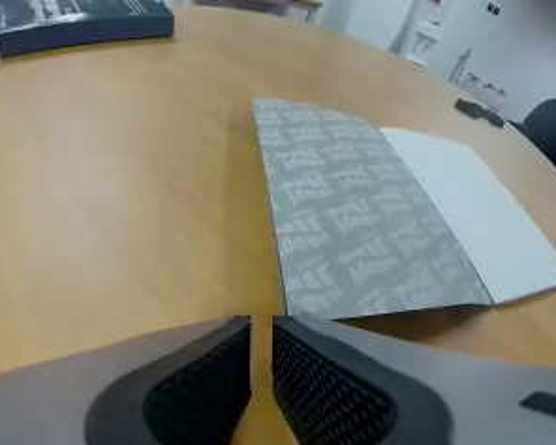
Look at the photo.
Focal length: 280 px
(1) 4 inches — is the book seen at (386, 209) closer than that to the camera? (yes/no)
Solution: No.
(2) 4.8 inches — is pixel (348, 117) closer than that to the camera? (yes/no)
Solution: No.
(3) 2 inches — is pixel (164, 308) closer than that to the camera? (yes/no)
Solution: No.
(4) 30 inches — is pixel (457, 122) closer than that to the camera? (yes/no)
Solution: Yes.
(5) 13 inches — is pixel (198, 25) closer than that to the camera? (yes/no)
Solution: No.
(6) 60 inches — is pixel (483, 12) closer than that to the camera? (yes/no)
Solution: No.
